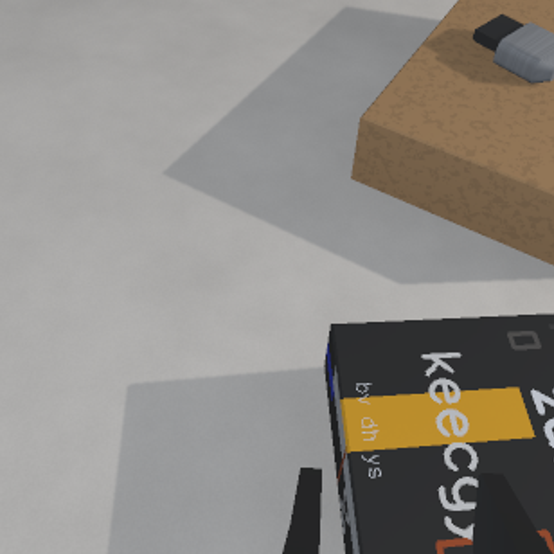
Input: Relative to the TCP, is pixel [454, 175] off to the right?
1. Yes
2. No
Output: 1
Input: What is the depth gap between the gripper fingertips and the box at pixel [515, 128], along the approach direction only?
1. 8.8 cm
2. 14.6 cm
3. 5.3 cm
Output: 2
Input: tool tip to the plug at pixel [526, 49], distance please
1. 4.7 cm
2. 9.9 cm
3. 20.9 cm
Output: 3
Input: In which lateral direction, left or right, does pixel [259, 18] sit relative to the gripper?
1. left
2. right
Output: 1
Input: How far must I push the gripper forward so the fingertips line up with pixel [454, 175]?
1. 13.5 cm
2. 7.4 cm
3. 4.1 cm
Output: 1
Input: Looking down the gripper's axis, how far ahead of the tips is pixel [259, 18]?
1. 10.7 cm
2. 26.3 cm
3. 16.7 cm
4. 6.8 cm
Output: 2
